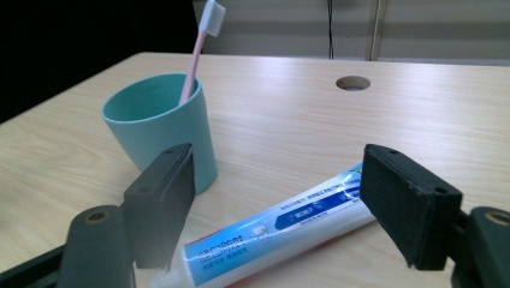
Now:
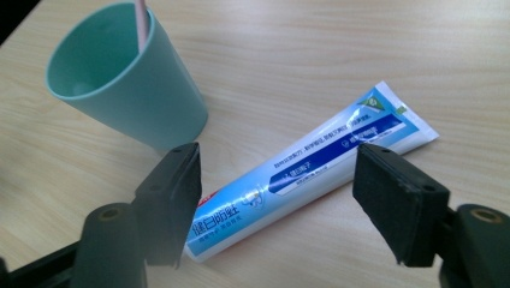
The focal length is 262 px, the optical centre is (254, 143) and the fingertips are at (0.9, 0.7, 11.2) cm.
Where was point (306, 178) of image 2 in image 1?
[309, 220]
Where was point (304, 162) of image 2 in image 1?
[308, 207]
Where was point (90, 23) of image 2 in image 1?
[145, 83]
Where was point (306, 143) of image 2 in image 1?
[308, 193]
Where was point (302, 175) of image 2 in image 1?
[306, 217]
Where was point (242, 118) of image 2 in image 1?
[248, 178]
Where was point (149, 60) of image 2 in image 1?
[185, 112]
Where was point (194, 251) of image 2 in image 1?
[196, 280]
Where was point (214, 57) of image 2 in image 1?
[228, 132]
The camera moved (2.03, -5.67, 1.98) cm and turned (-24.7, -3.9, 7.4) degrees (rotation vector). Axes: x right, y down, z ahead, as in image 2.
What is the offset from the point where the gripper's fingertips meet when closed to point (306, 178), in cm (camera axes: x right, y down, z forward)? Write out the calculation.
In image 1: (309, 220)
Lens distortion: small
Without the rotation = (309, 220) rotated by (24.7, 3.9, -7.4) degrees = (329, 96)
Shift in y = 96 - 178 = -82 px
Pixels from centre = 96 - 143 = -47 px
Depth = (focal length * move down - pixels from centre * move ahead) / shift = (262 * (-5.67) - (-47) * 1.98) / (-82) = (-1485.54 - (-93.06)) / (-82) = -1392.48 / (-82) = 17.0 cm
Right of the camera = (x - centre x) * depth / focal length = (306 - 254) * 17.0 / 262 = 3.4 cm
Down from the camera = (y - centre y) * depth / focal length = (178 - 143) * 17.0 / 262 = 2.3 cm
Offset = (right, down, depth) - fingertips = (3.4, 2.3, 17.0) - (0.9, 0.7, 11.2) = (2.5, 1.6, 5.8) cm
Between the fingers? no
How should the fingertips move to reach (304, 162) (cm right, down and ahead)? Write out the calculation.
In image 1: (308, 207)
Lens distortion: small
Without the rotation = (308, 207) rotated by (24.7, 3.9, -7.4) degrees = (327, 84)
Shift in y = 84 - 162 = -78 px
Pixels from centre = 84 - 143 = -59 px
Depth = (focal length * move down - pixels from centre * move ahead) / shift = (262 * (-5.67) - (-59) * 1.98) / (-78) = (-1485.54 - (-116.82)) / (-78) = -1368.72 / (-78) = 17.5 cm
Right of the camera = (x - centre x) * depth / focal length = (304 - 254) * 17.5 / 262 = 3.3 cm
Down from the camera = (y - centre y) * depth / focal length = (162 - 143) * 17.5 / 262 = 1.3 cm
Offset = (right, down, depth) - fingertips = (3.3, 1.3, 17.5) - (0.9, 0.7, 11.2) = (2.4, 0.6, 6.3) cm
Between the fingers? no
